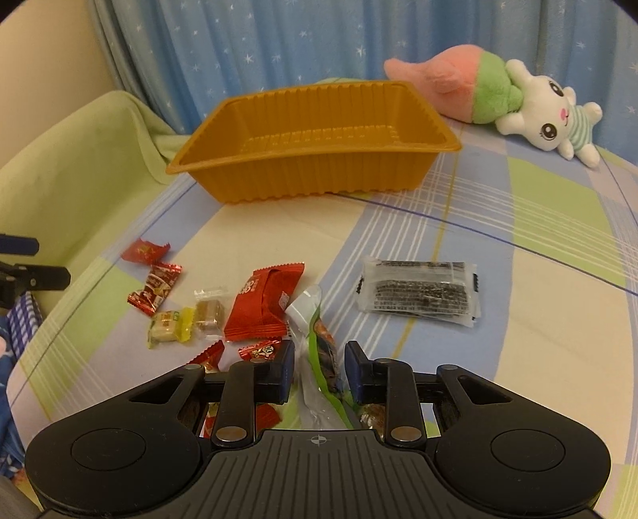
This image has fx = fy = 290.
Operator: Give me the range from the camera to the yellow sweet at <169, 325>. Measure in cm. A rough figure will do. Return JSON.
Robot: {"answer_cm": 21}
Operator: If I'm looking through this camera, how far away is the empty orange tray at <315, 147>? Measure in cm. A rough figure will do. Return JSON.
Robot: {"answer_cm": 23}
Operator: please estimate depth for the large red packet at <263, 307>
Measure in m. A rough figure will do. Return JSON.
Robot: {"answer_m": 0.20}
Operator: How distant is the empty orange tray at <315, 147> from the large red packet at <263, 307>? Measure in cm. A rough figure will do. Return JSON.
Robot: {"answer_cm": 14}
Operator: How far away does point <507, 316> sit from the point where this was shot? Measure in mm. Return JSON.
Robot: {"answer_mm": 192}
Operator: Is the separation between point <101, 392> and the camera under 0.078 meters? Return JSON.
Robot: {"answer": false}
